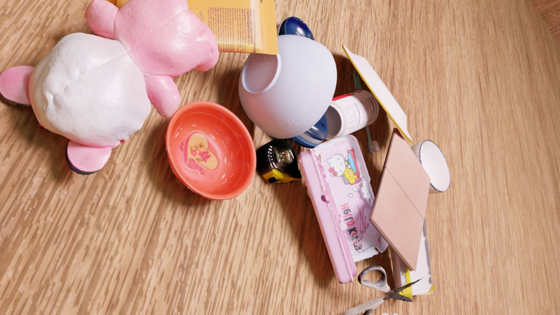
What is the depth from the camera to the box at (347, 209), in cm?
60.4
